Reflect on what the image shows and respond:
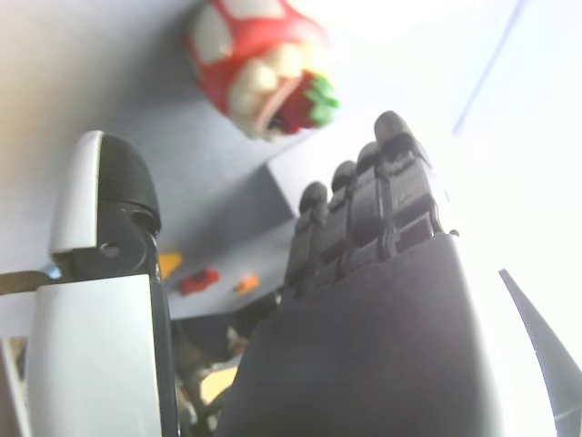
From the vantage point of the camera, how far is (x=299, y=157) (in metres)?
0.26

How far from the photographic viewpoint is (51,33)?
112 mm

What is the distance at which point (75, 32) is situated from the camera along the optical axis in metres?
0.12

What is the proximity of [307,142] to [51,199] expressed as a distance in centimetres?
18.6

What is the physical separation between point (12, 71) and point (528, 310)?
0.69 meters

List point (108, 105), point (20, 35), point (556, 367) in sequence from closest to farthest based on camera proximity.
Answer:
point (20, 35) → point (108, 105) → point (556, 367)

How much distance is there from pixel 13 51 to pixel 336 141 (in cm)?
20.0

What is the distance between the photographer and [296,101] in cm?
13.0

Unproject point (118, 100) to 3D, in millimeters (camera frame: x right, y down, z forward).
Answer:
(-98, -67, 151)

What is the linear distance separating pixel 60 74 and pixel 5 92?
23 mm

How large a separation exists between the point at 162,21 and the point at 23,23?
50mm

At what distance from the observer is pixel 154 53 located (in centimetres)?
13.9

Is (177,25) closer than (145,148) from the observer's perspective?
Yes

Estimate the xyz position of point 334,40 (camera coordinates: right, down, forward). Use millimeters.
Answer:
(14, -121, 188)

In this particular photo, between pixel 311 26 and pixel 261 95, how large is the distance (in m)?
0.04

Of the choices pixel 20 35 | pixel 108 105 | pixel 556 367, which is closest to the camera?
pixel 20 35

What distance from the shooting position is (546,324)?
51.4 centimetres

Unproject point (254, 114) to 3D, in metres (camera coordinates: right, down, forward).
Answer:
(-0.026, -0.053, 0.134)

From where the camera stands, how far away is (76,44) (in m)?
0.12

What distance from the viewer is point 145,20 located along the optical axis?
125 millimetres

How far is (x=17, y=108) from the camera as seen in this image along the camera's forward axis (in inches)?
5.10

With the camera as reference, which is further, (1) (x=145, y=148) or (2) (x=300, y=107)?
(1) (x=145, y=148)
